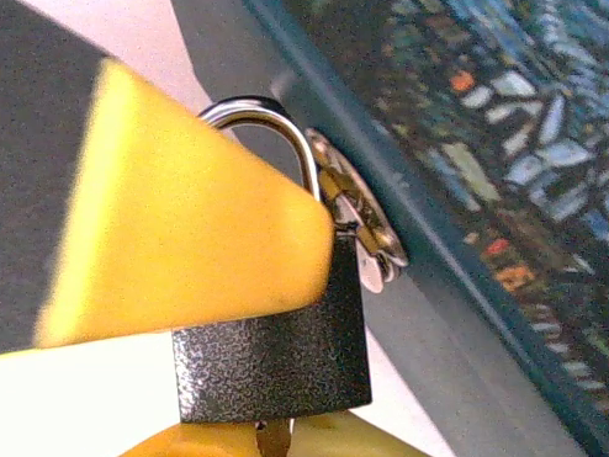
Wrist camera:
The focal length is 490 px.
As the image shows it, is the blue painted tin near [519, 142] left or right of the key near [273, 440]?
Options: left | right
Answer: right
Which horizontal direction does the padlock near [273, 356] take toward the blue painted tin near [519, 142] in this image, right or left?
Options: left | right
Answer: right
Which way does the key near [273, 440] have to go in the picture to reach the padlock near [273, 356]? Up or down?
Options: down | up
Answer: up
